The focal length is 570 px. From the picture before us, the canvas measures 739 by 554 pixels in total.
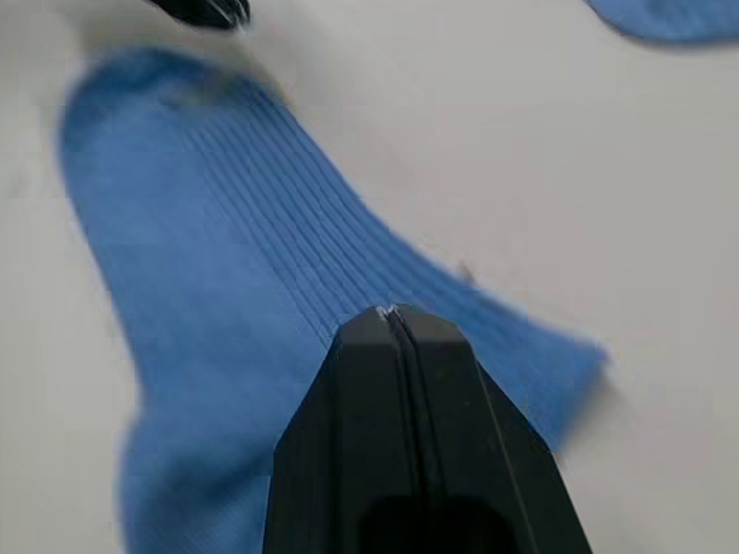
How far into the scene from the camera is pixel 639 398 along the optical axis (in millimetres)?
121

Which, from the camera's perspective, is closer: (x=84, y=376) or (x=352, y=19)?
(x=84, y=376)

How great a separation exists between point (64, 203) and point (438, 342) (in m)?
0.14

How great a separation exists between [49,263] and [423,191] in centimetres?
10.8

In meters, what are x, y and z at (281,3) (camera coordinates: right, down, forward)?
(-0.039, -0.120, 0.244)

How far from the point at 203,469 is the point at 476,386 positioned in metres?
0.07

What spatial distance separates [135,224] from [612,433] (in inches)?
5.10

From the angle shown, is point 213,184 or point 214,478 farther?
point 213,184

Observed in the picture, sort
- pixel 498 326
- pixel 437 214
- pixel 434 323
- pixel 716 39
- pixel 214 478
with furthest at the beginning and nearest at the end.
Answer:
1. pixel 716 39
2. pixel 437 214
3. pixel 498 326
4. pixel 214 478
5. pixel 434 323

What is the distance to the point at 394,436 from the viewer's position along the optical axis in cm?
6.2

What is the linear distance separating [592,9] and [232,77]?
0.15m

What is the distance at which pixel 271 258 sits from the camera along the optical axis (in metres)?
0.15

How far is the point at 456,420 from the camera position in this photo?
6.5 cm

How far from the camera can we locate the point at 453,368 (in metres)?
0.07

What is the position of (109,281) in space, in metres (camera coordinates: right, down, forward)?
(-0.069, 0.001, 0.146)

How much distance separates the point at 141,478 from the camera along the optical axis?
11.1cm

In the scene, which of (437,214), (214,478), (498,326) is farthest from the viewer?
(437,214)

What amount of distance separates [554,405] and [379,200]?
0.07m

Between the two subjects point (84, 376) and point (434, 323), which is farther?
point (84, 376)

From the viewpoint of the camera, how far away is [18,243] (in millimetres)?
160

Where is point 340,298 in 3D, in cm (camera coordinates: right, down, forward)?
(-0.7, 0.6, 14.4)

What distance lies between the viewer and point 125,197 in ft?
0.54

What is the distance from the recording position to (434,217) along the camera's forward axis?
159 millimetres
